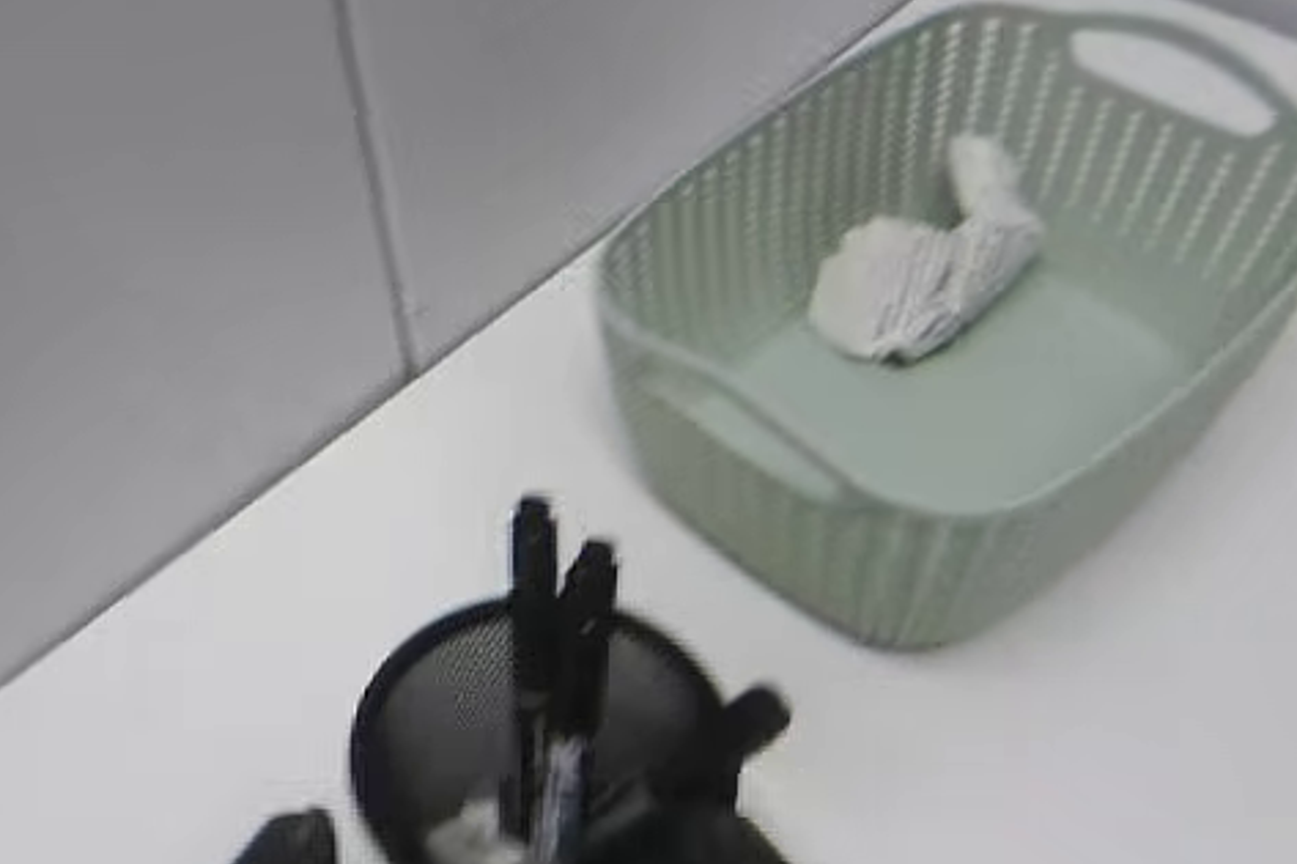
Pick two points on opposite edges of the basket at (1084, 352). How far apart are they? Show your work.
Real span ≈ 15.3 cm
Opposite edges: (787, 104), (1158, 475)
Span in the image = √((1158 − 787)² + (475 − 104)²) = 525 px
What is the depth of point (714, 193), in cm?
40.7
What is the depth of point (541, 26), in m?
0.44
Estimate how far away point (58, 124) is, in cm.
32.3
